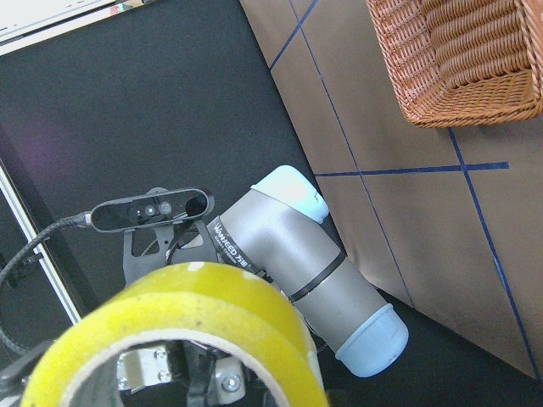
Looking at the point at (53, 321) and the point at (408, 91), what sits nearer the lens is the point at (408, 91).
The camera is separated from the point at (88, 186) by 131.9 cm.
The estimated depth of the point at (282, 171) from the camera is 39.6 cm.
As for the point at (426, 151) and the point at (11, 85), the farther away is the point at (11, 85).
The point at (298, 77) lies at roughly 113.4 cm from the camera.
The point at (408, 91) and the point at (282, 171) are 29.3 cm apart.
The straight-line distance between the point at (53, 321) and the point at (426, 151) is 123.8 cm.
